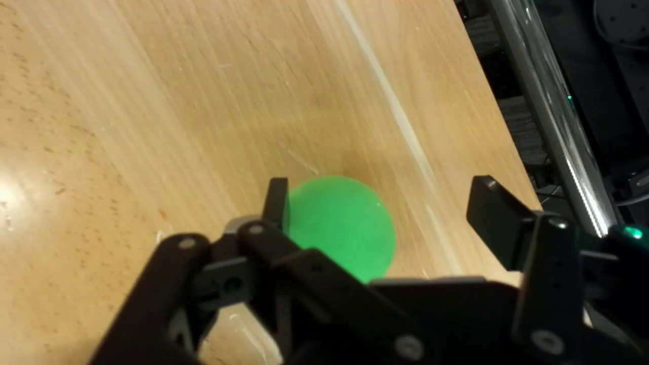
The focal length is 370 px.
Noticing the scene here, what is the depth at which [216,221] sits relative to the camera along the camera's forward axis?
0.694 ft

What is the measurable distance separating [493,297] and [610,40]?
426 millimetres

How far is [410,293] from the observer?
0.290ft

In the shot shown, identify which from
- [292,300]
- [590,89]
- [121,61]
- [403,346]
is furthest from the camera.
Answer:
[590,89]

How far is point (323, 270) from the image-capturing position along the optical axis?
8.6cm

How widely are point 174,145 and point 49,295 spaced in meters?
0.107

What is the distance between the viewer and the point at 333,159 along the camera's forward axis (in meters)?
0.216

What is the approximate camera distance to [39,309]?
0.670 ft

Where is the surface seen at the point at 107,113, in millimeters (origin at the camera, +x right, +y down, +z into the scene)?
(-119, -38, 204)

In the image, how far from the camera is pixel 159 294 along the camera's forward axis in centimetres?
8.6

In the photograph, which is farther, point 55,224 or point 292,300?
point 55,224

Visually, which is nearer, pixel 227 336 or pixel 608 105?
pixel 227 336

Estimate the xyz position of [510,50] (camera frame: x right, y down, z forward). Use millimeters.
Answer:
(155, -111, 310)

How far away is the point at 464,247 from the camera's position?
228 millimetres

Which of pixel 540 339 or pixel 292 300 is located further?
pixel 292 300

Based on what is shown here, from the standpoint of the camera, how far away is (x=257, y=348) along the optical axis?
0.217m

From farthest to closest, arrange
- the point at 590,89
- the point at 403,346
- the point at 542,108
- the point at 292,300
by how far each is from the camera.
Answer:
the point at 590,89, the point at 542,108, the point at 292,300, the point at 403,346

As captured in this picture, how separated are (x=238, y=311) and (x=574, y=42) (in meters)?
0.422

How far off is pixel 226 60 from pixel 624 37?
406mm

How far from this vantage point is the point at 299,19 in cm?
21.4

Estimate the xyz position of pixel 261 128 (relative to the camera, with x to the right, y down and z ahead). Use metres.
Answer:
(-0.036, -0.032, 0.212)

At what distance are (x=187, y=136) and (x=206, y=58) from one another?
4.5cm

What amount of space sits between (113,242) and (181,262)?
0.136 meters
